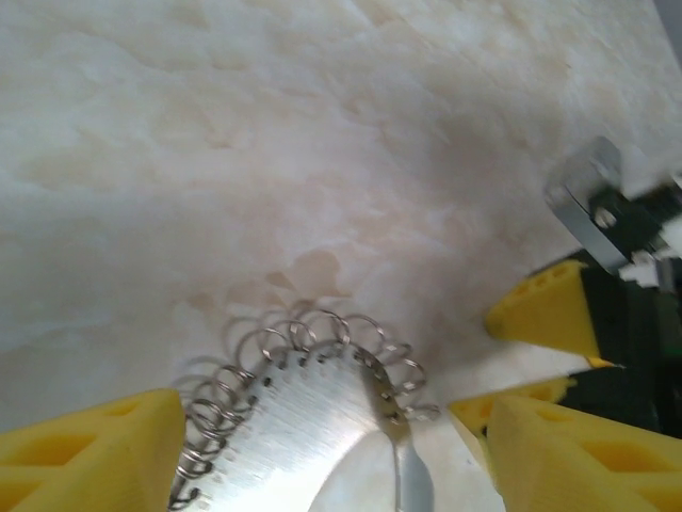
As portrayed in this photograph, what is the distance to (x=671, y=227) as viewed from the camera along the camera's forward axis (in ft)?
0.431

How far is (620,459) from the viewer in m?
0.072

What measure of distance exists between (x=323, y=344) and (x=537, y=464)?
133 millimetres

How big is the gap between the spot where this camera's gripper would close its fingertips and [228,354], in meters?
0.095

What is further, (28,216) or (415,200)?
(415,200)

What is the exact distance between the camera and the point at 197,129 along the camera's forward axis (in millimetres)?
197

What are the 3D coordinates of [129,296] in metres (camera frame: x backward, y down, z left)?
(-0.165, 0.014, 0.081)

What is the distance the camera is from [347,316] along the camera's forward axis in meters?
0.209

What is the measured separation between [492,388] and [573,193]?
13.9 centimetres

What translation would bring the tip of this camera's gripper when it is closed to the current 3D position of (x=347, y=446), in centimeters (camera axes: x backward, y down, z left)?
(-9.7, 5.1, -0.6)

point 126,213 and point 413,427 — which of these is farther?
point 413,427

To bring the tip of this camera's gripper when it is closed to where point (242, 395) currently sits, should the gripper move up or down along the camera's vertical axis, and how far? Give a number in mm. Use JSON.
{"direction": "down", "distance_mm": 23}

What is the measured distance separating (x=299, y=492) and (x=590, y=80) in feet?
1.465

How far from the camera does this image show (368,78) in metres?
0.260

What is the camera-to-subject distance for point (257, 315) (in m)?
0.188

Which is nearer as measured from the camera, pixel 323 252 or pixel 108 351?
pixel 108 351

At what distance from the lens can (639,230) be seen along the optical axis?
13.7 cm

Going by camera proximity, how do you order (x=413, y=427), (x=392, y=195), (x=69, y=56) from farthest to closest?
(x=392, y=195), (x=413, y=427), (x=69, y=56)

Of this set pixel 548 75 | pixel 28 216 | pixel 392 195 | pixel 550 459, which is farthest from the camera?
pixel 548 75

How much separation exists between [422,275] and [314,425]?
4.01 inches

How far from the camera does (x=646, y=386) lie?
13.4cm

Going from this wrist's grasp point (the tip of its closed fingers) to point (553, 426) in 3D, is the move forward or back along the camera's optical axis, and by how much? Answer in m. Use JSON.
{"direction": "back", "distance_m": 0.019}

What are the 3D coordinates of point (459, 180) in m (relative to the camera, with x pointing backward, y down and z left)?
(-0.275, -0.052, -0.083)

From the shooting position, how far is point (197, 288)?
178 mm

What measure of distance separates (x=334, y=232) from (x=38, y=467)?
17.0 centimetres

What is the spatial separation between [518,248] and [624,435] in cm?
23.1

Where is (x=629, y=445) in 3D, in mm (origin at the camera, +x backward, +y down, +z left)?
(-70, 31, -50)
